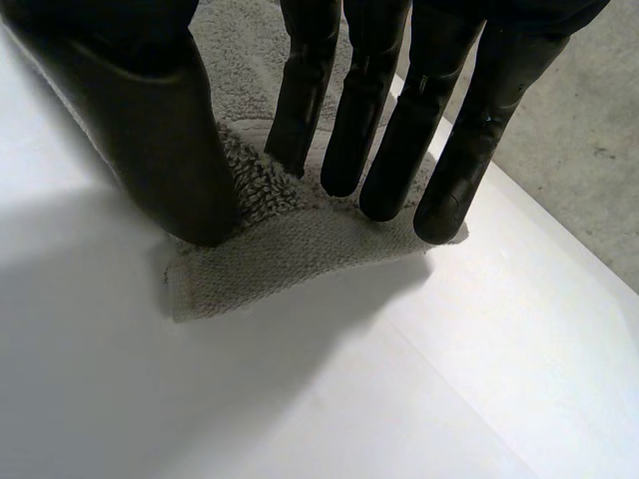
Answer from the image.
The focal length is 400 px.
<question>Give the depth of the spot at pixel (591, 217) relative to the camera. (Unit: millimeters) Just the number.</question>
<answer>577</answer>
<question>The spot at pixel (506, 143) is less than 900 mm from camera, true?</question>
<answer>yes</answer>
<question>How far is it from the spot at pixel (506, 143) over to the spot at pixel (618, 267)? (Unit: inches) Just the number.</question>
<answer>9.7</answer>
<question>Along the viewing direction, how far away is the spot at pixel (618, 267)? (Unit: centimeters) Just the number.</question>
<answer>57.9</answer>
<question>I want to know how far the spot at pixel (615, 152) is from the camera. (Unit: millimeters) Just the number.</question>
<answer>542</answer>
